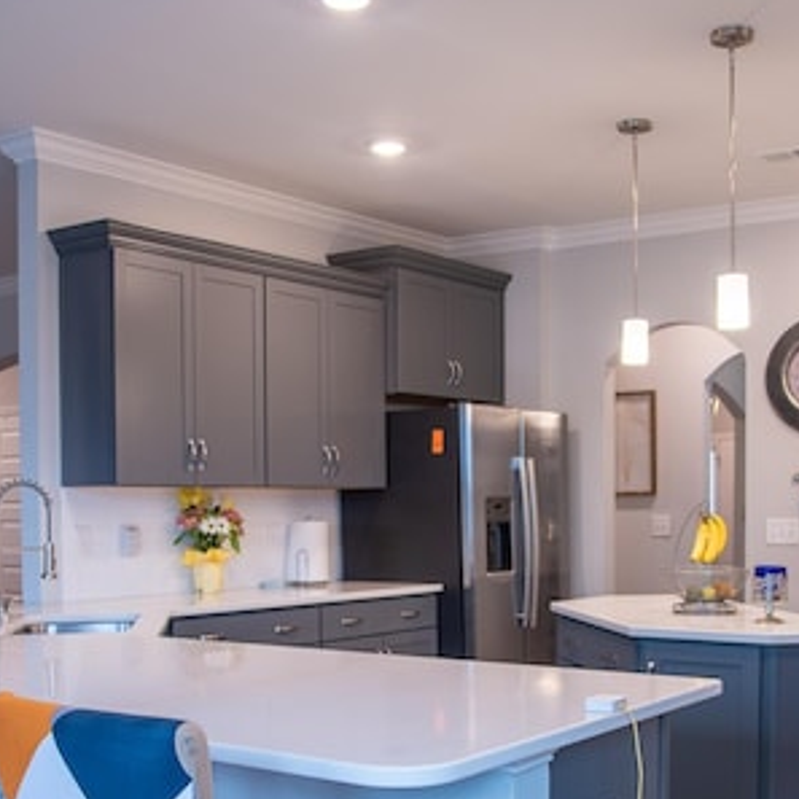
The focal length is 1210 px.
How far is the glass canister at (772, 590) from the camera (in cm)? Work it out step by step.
Opposite edges: (771, 564), (768, 623)
Physical span: about 18.3 cm
Span in pixels = sqrt((771 - 768)^2 + (623 - 564)^2) = 59 px
Depth = focal length * physical span / span in pixels = 1210 * 18.3 / 59 = 375.3 cm
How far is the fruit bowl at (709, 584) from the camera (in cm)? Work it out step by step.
Opposite edges: (675, 581), (744, 581)
Physical span: about 22.7 cm
Span in pixels = 744 - 675 = 69 px
Depth = focal length * physical span / span in pixels = 1210 * 22.7 / 69 = 398.1 cm
